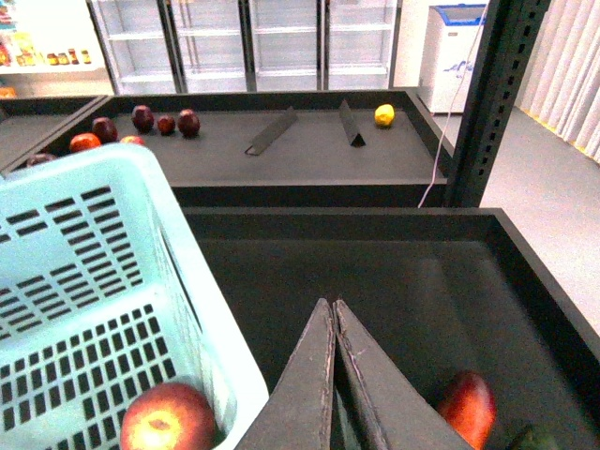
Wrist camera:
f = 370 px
### How much farther into the scene does the black post at (483, 94) lie than the basket wall at (202, 310)?
45 cm

### The black post at (483, 94) and the basket wall at (202, 310): distance?
66 cm

### How far away does point (245, 382) sit from the point where this was shot?
20 cm

### From this vantage point, how far off is point (80, 120)?
123 cm

### Camera-to-point (161, 422) range?
29 cm

### Looking at this photo, what's the depth of point (524, 353)?
57 cm

### From where this photo was taken, how far away is point (473, 177)?
74 cm

